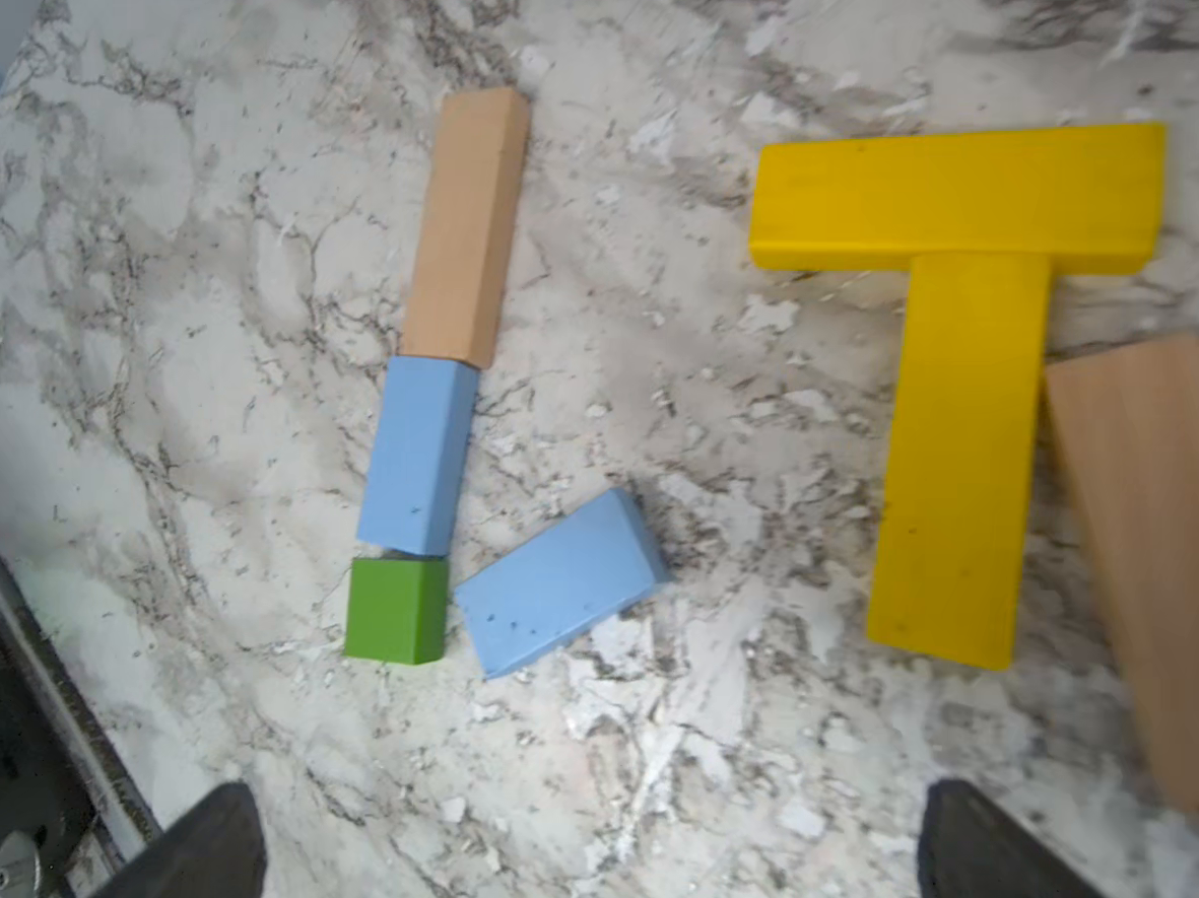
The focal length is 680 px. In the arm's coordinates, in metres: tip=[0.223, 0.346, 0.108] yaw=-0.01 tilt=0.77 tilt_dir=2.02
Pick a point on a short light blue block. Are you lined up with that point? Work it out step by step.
Short light blue block: at (415, 471)
Going straight down, the gripper lands at: (724, 714)
Error right in the image ≈ -0.096 m
Error up in the image ≈ 0.067 m
Image right, in the arm's axes = (cos(yaw), sin(yaw)) = (cos(-0.01), sin(-0.01)) = (1.000, -0.010)
Image up, in the arm's axes = (-sin(yaw), cos(yaw)) = (0.010, 1.000)
Move = error right · image right + error up · image up = -0.096 · (1.000, -0.010) + 0.067 · (0.010, 1.000) = (-0.095, 0.068) m
Target = tip + move = (0.223, 0.346) + (-0.095, 0.068) = (0.128, 0.414) m
Distance to move = √((-0.095)² + 0.068²) = 0.117 m
Lined up (within 0.02 m)? 0.117 ≥ 0.02, so no
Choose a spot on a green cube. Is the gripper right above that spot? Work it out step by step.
Green cube: at (395, 627)
Going straight down, the gripper lands at: (724, 714)
Error right in the image ≈ -0.102 m
Error up in the image ≈ 0.020 m
Image right, in the arm's axes = (cos(yaw), sin(yaw)) = (cos(-0.01), sin(-0.01)) = (1.000, -0.010)
Image up, in the arm's axes = (-sin(yaw), cos(yaw)) = (0.010, 1.000)
Move = error right · image right + error up · image up = -0.102 · (1.000, -0.010) + 0.020 · (0.010, 1.000) = (-0.102, 0.021) m
Target = tip + move = (0.223, 0.346) + (-0.102, 0.021) = (0.121, 0.367) m
Distance to move = √((-0.102)² + 0.021²) = 0.104 m
Lined up (within 0.02 m)? 0.104 ≥ 0.02, so no
